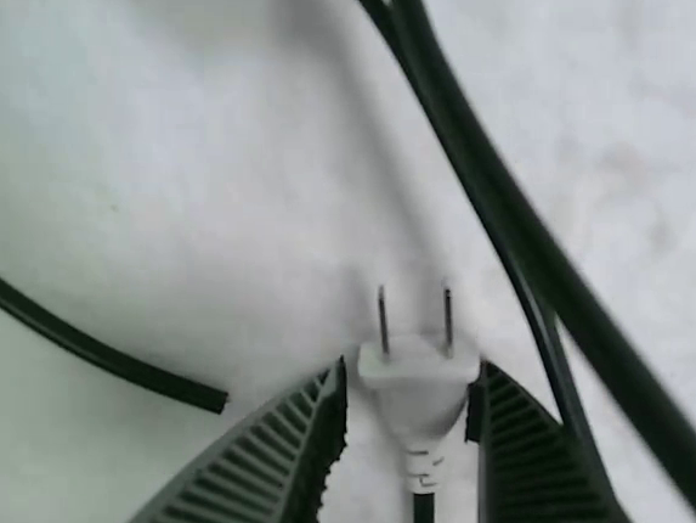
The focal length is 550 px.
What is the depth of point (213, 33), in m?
0.101
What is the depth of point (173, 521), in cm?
8.3
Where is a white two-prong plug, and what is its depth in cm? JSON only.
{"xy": [418, 374], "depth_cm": 11.7}
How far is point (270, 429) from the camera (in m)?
0.101
